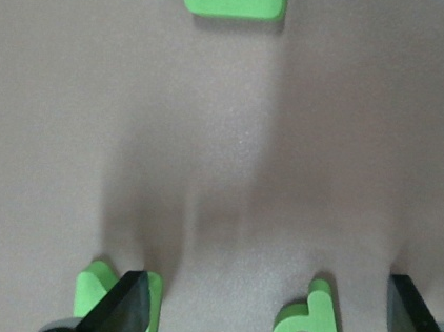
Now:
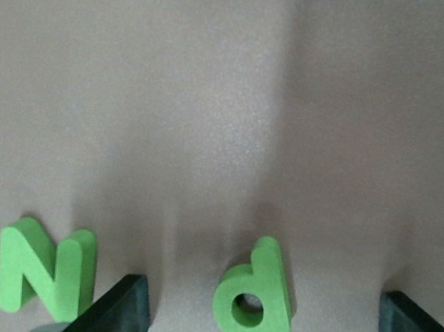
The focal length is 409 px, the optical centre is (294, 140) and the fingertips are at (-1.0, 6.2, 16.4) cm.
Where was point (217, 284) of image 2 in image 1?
[275, 324]
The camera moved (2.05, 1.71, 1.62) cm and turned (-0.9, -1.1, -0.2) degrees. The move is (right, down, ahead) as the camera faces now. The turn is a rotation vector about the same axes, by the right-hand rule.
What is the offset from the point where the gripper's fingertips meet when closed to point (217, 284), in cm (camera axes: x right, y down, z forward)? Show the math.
In image 1: (275, 324)
Lens distortion: small
With the camera's turn undone = (275, 324) rotated by (0.9, 1.1, 0.2) degrees = (282, 316)
Disparity in x = 282 − 217 = 65 px
Pixels from centre = 282 − 294 = -12 px
Depth = (focal length × move right − pixels from centre × move ahead) ÷ disparity = (409 × 2.05 − (-12) × 1.62) ÷ 65 = (838.45 − (-19.44)) ÷ 65 = 857.89 ÷ 65 = 13.2 cm
Right of the camera = (x − centre x) × depth ÷ focal length = (217 − 294) × 13.2 ÷ 409 = -2.5 cm
Down from the camera = (y − centre y) × depth ÷ focal length = (284 − 140) × 13.2 ÷ 409 = 4.6 cm
Offset = (right, down, depth) − fingertips = (-2.5, 4.6, 13.2) − (-1.0, 6.2, 16.4) = (-1.5, -1.6, -3.2) cm
Is that point where the fingertips would close? no
